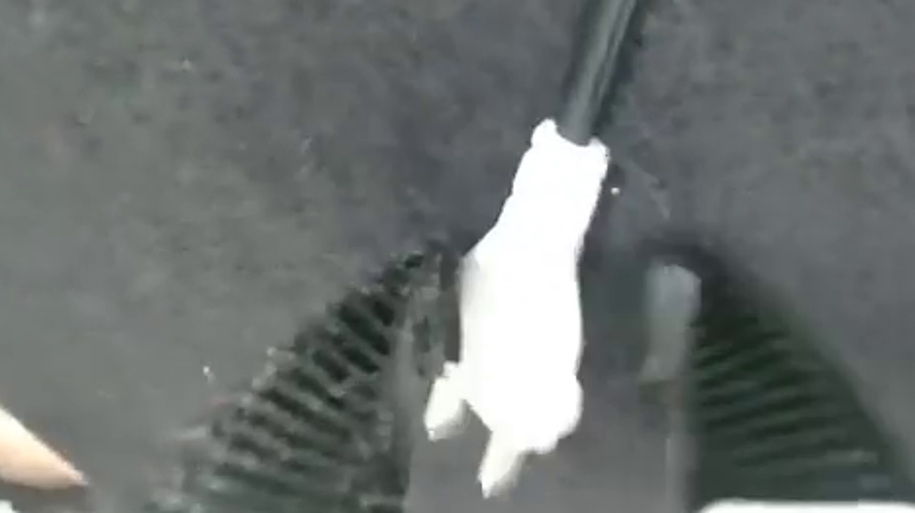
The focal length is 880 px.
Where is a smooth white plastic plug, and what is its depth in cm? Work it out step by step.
Location: (516, 367)
Endpoints: (461, 293), (581, 323)
Apparent size = sqrt((581 - 461)^2 + (323 - 293)^2) = 124 px
Real size: about 1.7 cm
Distance = focal length * real size / apparent size = 880 * 1.7 / 124 = 12.1 cm
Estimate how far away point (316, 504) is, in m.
0.09
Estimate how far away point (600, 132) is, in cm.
11.0
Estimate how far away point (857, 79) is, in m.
0.10
